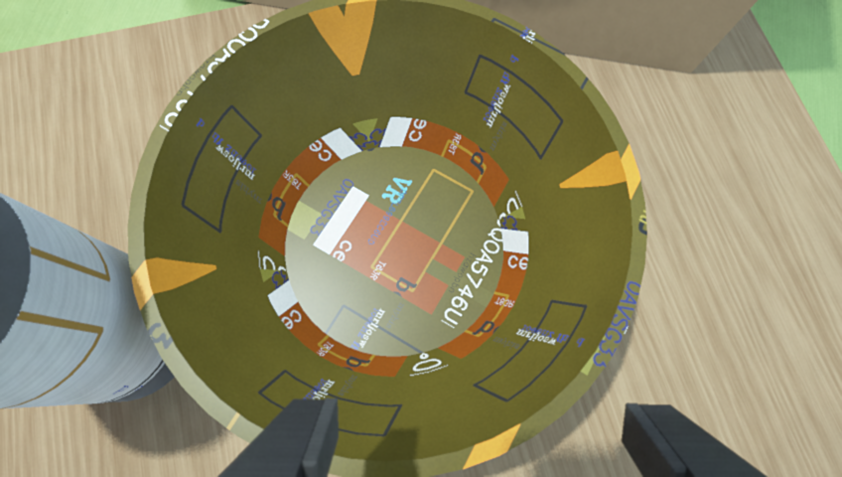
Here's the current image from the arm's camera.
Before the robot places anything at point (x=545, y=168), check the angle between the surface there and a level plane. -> 59°
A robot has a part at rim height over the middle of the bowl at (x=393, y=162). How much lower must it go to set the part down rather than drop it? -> 0.047 m
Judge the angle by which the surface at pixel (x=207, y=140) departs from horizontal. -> 64°
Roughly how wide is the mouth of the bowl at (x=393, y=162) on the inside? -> 0.134 m
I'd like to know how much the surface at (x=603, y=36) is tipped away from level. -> 90°
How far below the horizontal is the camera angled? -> 73°
